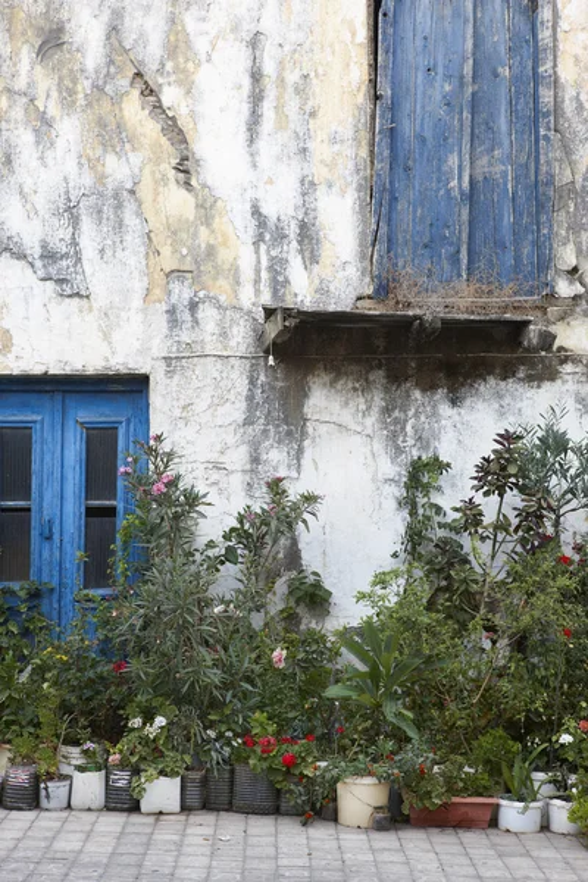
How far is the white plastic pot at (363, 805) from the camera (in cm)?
593.0
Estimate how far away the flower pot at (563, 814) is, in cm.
595.3
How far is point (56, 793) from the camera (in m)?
6.129
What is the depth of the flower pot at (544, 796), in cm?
614.5
